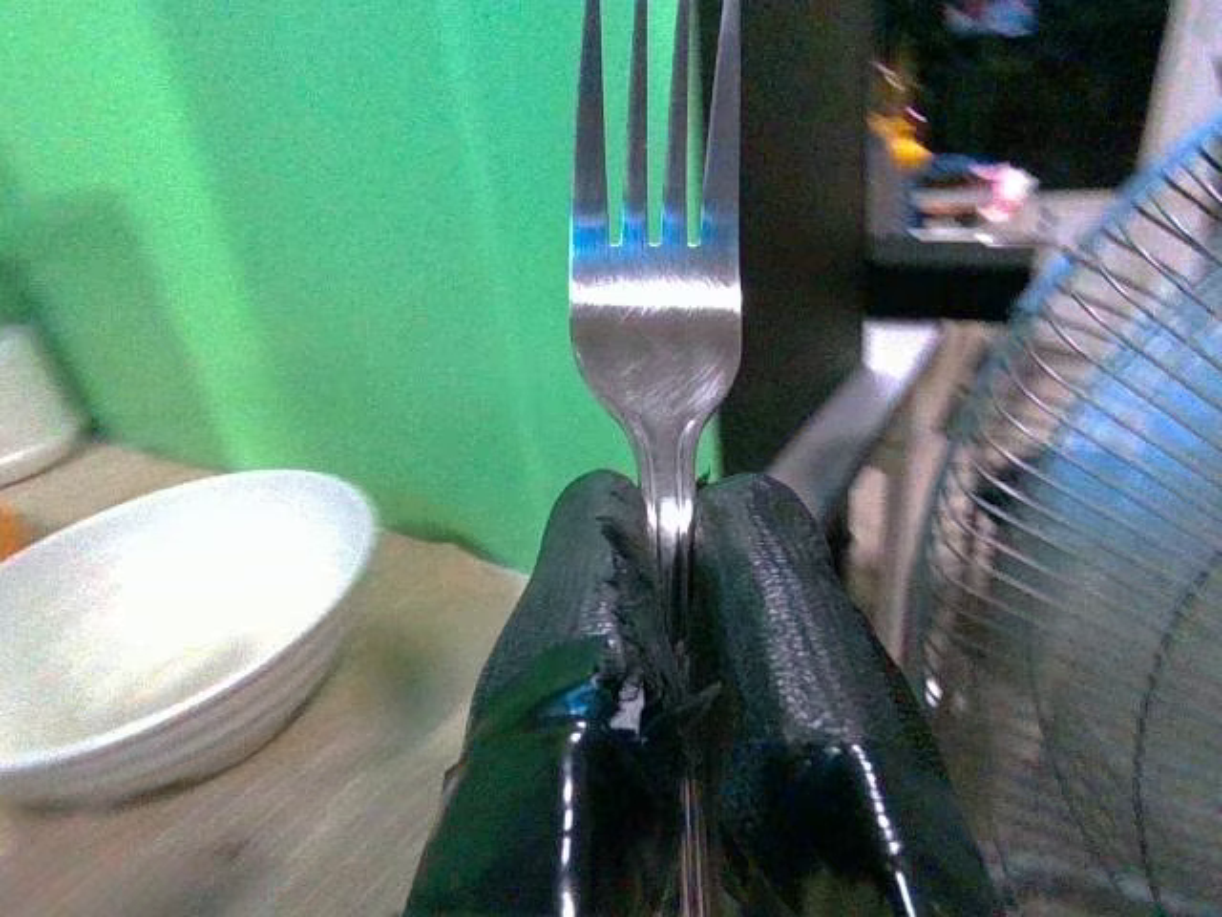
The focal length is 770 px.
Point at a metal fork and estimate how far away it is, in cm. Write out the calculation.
Pixel: (655, 316)
Endpoints: (571, 329), (739, 329)
Size in pixels = 739 - 571 = 168 px
Physical size ~ 2.4 cm
Depth = focal length * physical size / size in pixels = 770 * 2.4 / 168 = 11.0 cm
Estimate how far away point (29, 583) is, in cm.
28.5
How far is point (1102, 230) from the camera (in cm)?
20.3
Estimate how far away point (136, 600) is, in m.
0.305
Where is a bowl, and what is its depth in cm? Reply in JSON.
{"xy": [172, 625], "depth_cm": 30.7}
